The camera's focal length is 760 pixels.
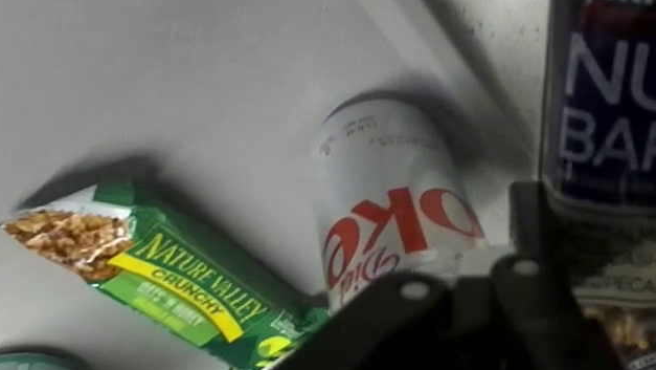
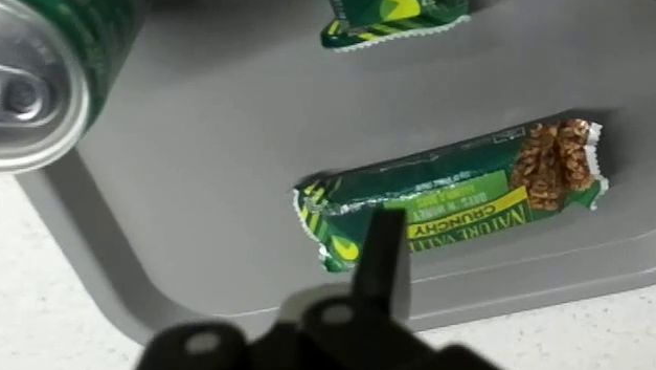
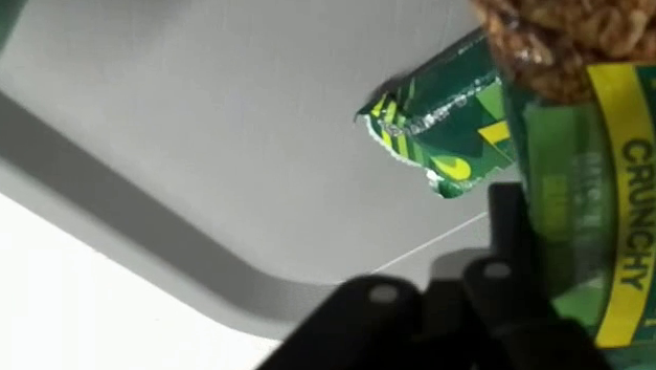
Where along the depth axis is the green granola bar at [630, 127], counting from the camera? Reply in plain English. 123 mm, roughly.
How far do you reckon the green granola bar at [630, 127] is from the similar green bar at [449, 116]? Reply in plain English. About 106 mm.
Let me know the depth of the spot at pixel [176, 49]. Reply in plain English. It's roughly 240 mm from the lens.
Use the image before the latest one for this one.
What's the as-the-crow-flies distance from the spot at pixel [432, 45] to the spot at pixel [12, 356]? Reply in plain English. 270 mm
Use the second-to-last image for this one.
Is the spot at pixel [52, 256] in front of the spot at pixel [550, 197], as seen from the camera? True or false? False.
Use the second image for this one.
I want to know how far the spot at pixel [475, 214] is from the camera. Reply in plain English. About 324 mm from the camera.
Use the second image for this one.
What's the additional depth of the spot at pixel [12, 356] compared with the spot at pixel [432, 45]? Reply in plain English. I'd say 120 mm.
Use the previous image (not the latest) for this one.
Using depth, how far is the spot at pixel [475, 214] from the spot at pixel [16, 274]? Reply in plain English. Around 217 mm.
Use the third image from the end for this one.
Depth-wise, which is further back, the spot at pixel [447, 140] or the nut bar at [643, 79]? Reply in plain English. The spot at pixel [447, 140] sits farther back.
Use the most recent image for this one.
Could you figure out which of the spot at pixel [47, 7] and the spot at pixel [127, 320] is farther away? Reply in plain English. The spot at pixel [127, 320] is farther.
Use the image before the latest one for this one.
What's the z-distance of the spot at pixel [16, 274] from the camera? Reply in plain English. Depth: 390 mm.
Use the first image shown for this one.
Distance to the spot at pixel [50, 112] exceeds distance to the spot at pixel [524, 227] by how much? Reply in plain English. Roughly 154 mm farther from the camera.
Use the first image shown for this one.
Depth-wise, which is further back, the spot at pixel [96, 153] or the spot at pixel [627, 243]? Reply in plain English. The spot at pixel [96, 153], by depth.
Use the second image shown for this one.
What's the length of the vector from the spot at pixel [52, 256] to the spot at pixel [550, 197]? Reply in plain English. approx 229 mm
